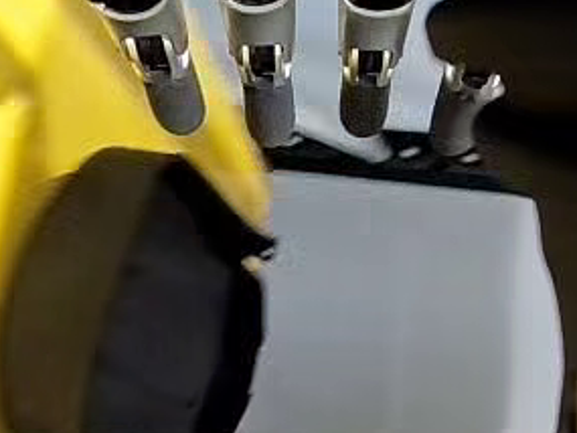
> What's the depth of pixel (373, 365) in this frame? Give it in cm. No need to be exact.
about 62 centimeters
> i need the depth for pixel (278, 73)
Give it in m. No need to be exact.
about 0.19 meters
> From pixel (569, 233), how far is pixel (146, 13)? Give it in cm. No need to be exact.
about 12 centimeters
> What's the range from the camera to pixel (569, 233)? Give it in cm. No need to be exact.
about 6 centimeters
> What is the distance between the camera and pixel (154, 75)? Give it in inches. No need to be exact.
about 7 inches
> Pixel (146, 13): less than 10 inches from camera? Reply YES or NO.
YES
